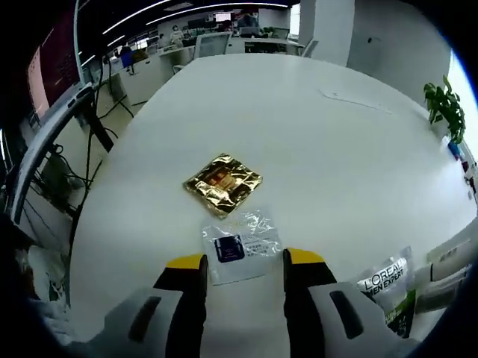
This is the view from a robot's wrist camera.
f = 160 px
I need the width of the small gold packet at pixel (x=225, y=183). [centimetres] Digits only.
5.8
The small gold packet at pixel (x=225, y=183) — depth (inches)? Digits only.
6.5
